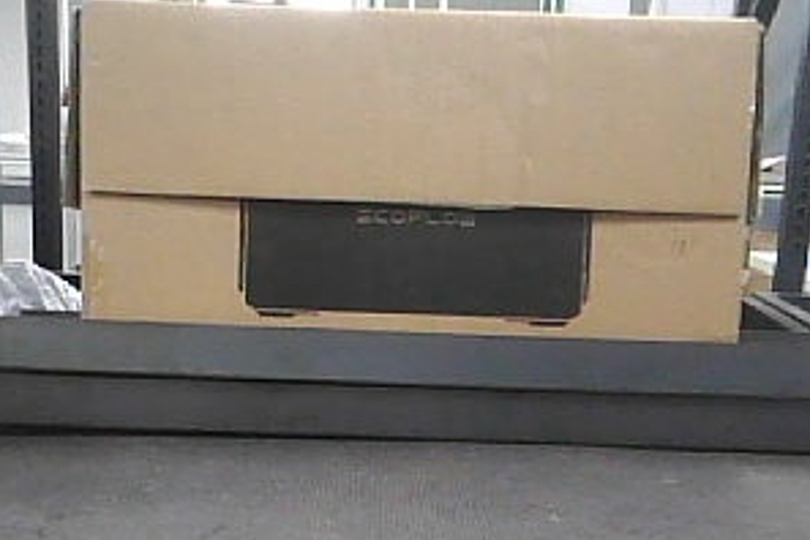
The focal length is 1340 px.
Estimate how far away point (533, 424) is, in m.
0.931
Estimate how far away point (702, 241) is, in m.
0.890
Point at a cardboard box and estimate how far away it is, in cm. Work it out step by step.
Pixel: (424, 170)
Opposite edges: (84, 161), (749, 181)
Apparent size = sqrt((749 - 84)**2 + (181 - 161)**2) = 665 px
True size ~ 43.8 cm
Depth = focal length * true size / apparent size = 1340 * 43.8 / 665 = 88.3 cm
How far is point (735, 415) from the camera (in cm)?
94.2
